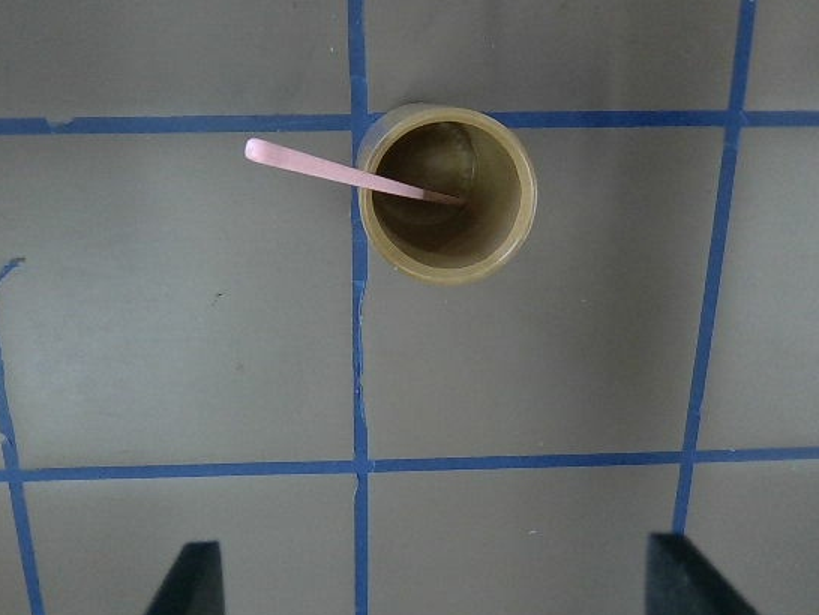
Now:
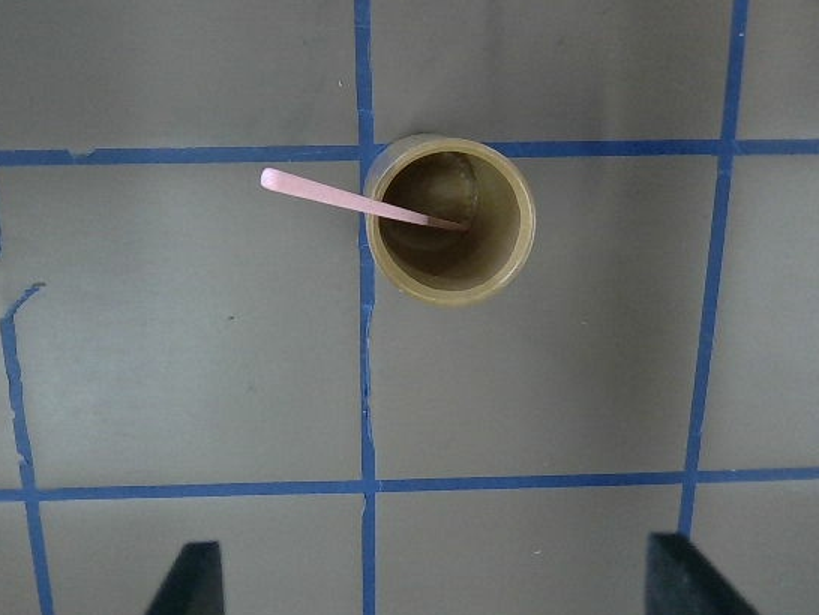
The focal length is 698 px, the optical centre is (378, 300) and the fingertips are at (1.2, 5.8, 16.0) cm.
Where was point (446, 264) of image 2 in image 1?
[442, 240]
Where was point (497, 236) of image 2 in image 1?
[496, 210]
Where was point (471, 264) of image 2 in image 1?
[469, 240]
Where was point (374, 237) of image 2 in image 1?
[367, 212]
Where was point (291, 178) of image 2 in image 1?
[278, 149]
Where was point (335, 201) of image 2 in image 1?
[325, 174]
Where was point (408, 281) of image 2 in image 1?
[403, 258]
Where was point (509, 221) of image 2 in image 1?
[508, 195]
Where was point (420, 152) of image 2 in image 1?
[416, 122]
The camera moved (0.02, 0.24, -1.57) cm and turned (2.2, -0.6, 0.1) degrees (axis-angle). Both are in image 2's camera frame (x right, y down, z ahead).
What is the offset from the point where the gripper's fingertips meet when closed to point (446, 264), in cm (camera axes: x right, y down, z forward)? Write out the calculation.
Same point in image 1: (442, 240)
Lens distortion: small
Without the rotation = (442, 240) rotated by (-2.2, 0.6, -0.1) degrees = (449, 267)
Shift in x = 449 - 446 = 3 px, too small to triangulate
Estimated depth ~ 41.3 cm
Right of the camera = (x - centre x) * depth / focal length = (446 - 378) * 41.3 / 698 = 4.0 cm
Down from the camera = (y - centre y) * depth / focal length = (264 - 300) * 41.3 / 698 = -2.1 cm
Offset = (right, down, depth) - fingertips = (4.0, -2.1, 41.3) - (1.2, 5.8, 16.0) = (2.8, -7.9, 25.3) cm
Between the fingers? no
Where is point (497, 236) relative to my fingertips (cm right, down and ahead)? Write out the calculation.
Same point in image 1: (496, 210)
Lens distortion: small
Without the rotation = (496, 210) rotated by (-2.2, 0.6, -0.1) degrees = (503, 237)
Shift in x = 503 - 497 = 6 px, too small to triangulate
Estimated depth ~ 38.2 cm
Right of the camera = (x - centre x) * depth / focal length = (497 - 378) * 38.2 / 698 = 6.5 cm
Down from the camera = (y - centre y) * depth / focal length = (236 - 300) * 38.2 / 698 = -3.5 cm
Offset = (right, down, depth) - fingertips = (6.5, -3.5, 38.2) - (1.2, 5.8, 16.0) = (5.3, -9.3, 22.2) cm
Between the fingers? no
